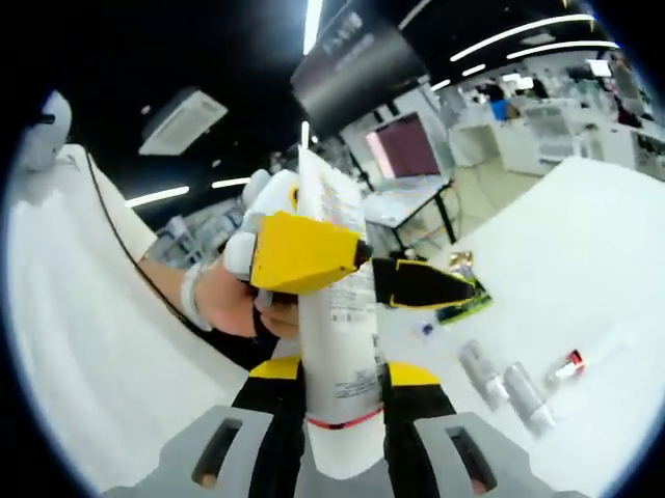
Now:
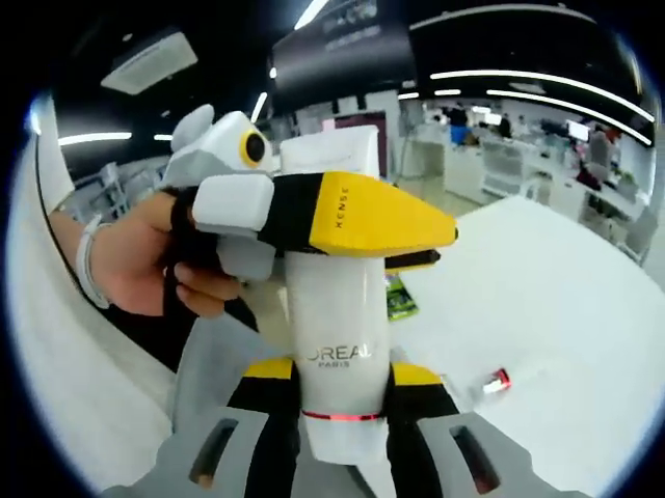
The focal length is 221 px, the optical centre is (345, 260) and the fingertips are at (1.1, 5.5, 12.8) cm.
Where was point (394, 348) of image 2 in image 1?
[469, 341]
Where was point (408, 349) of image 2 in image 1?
[484, 341]
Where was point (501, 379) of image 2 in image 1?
[574, 361]
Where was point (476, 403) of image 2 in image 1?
[552, 390]
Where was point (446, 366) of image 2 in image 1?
[521, 355]
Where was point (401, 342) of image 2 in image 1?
[477, 336]
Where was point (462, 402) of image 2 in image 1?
[538, 390]
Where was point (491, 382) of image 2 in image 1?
[565, 366]
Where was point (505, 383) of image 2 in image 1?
[578, 365]
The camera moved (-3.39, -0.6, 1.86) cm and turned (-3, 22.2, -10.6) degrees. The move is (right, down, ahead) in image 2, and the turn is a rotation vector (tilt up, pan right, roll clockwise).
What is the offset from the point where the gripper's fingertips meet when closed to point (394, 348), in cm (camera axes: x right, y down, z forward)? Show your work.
Match in image 1: (469, 341)
Lens distortion: too large to triangulate
Estimated depth ≈ 32.6 cm
Right of the camera ≈ 7.7 cm
Down from the camera ≈ 14.0 cm
Offset = (right, down, depth) - fingertips = (7.7, 14.0, 32.6) - (1.1, 5.5, 12.8) = (6.6, 8.5, 19.8) cm
Between the fingers? no
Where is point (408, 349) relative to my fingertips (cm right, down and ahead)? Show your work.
Match in image 1: (484, 341)
Lens distortion: too large to triangulate
Estimated depth ≈ 34.9 cm
Right of the camera ≈ 10.9 cm
Down from the camera ≈ 15.4 cm
Offset = (right, down, depth) - fingertips = (10.9, 15.4, 34.9) - (1.1, 5.5, 12.8) = (9.8, 9.9, 22.1) cm
Between the fingers? no
